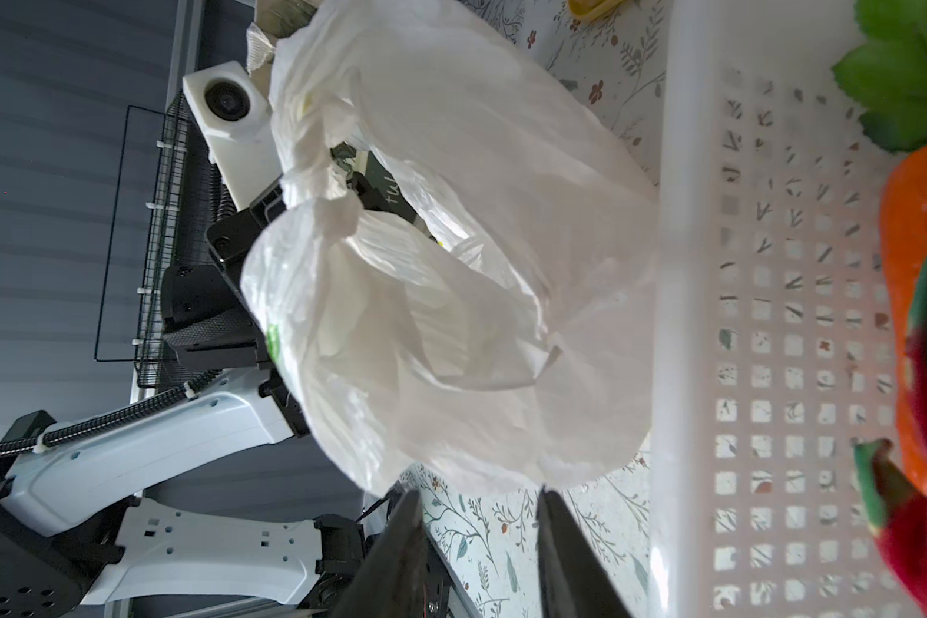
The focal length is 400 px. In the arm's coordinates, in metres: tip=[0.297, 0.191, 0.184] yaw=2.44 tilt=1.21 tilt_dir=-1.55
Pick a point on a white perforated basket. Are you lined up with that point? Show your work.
White perforated basket: pixel (752, 310)
Spot straight below the gripper: (656, 489)
Offset right in the picture: about 0.027 m
Offset up in the picture: about 0.052 m
Picture right, in the arm's axes = (cos(yaw), sin(yaw)) = (cos(2.44), sin(2.44)) = (-0.764, 0.645)
Picture up, in the arm's axes = (-sin(yaw), cos(yaw)) = (-0.645, -0.764)
Move = offset right * picture right + offset up * picture up = 0.027 * (-0.764, 0.645) + 0.052 * (-0.645, -0.764) = (-0.054, -0.022) m
Target = tip + move = (0.297, 0.191) + (-0.054, -0.022) = (0.243, 0.169) m
Distance to move = sqrt((-0.054)^2 + (-0.022)^2) = 0.058 m
Lined up (within 0.02 m)? 0.058 >= 0.02, so no
